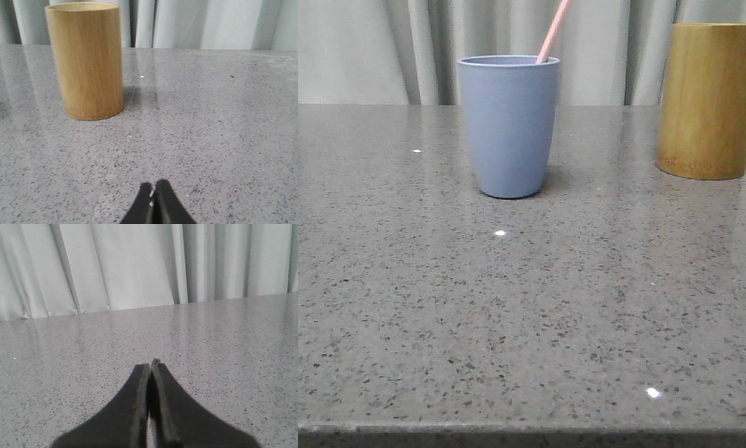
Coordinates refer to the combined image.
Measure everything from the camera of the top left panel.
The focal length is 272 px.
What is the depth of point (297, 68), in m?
0.531
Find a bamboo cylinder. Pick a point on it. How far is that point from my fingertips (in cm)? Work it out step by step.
Where the fingertips would meet: pixel (161, 201), depth ≈ 11.7 cm
Bamboo cylinder: pixel (86, 60), depth ≈ 30.4 cm
Ahead = object depth − fingertip depth = 30.4 − 11.7 = 18.7 cm
Right of the fingertips ≈ -7.8 cm
Down from the fingertips ≈ -10.5 cm
Straight-line distance = √(ahead² + right² + down²) = √(18.7² + (-7.8)² + (-10.5)²) = 22.8 cm
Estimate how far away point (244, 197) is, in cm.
23.1
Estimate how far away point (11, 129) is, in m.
0.327
